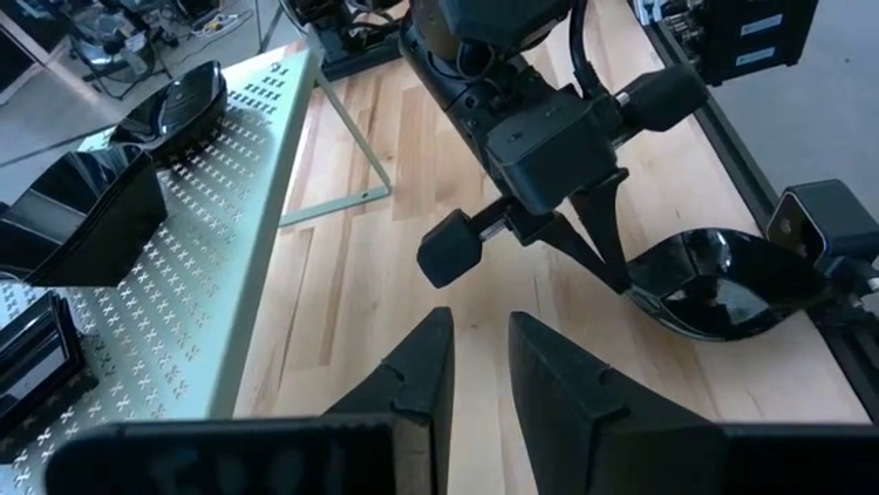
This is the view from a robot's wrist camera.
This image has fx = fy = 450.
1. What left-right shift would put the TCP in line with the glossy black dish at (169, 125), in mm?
For the fingers to line up with the glossy black dish at (169, 125), the hand should shift 186mm left.
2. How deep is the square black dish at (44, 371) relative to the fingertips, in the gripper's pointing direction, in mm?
Projected onto the approach axis, the distance from the fingertips to the square black dish at (44, 371) comes to 63mm.
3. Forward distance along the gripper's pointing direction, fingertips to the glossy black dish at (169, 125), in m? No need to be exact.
Along the tool axis, the glossy black dish at (169, 125) sits beyond the tool tip by 0.19m.
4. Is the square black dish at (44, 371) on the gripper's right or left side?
To reach the square black dish at (44, 371), the hand has to go left.
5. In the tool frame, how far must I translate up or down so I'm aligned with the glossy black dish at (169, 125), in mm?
The TCP, moving up or down in the tool frame to center on the glossy black dish at (169, 125), needs to go 35mm up.
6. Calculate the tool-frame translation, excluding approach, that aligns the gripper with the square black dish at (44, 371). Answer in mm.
The alignment correction needed for the square black dish at (44, 371) in the gripper's frame is 182mm left and 58mm down.
